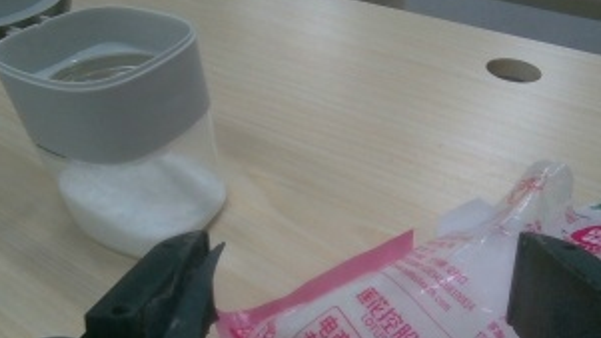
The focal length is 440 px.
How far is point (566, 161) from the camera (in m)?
0.309
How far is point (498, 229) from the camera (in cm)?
16.7
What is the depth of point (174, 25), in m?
0.205
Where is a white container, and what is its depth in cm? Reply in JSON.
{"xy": [82, 67], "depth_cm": 21.2}
